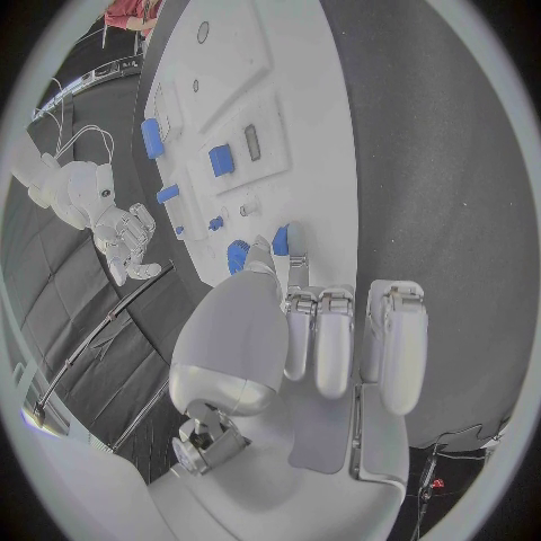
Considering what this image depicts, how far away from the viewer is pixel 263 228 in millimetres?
166

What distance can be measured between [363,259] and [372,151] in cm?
6.9

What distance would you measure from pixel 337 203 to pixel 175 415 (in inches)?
42.29

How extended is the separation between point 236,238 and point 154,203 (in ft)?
1.50

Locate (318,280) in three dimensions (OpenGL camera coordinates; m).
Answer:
(0.047, -0.007, -0.153)

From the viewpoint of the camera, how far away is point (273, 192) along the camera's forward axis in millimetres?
136

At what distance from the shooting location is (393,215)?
0.283 ft

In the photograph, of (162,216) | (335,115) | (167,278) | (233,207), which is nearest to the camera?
(335,115)

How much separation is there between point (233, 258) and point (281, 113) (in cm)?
15.3

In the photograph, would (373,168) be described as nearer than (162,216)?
Yes

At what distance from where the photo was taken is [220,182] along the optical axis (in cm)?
16.0

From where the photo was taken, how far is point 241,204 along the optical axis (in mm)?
169

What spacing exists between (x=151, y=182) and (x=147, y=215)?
0.26 meters

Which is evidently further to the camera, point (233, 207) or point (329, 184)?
point (233, 207)

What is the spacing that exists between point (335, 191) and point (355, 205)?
0.02 meters

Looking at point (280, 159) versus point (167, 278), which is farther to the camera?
point (167, 278)

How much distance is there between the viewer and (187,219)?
25.1 cm

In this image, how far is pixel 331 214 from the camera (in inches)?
4.46

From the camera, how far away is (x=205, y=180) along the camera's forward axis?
0.19 m

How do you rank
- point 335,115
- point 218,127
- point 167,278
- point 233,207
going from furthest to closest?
point 167,278, point 233,207, point 218,127, point 335,115

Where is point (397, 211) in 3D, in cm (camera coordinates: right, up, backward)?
(8.9, 3.4, -8.3)

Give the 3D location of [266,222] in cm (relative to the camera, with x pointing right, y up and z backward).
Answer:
(-0.7, 4.2, -16.0)

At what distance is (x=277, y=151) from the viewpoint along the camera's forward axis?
10.5cm
